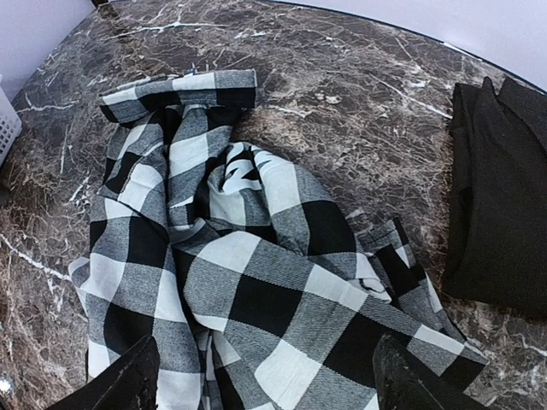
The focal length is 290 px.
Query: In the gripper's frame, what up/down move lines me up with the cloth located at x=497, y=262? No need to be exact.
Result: Shift 3 centimeters down.
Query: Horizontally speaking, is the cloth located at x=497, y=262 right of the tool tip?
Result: Yes
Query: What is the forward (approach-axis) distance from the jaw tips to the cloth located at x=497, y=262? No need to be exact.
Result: It's 8 centimeters.
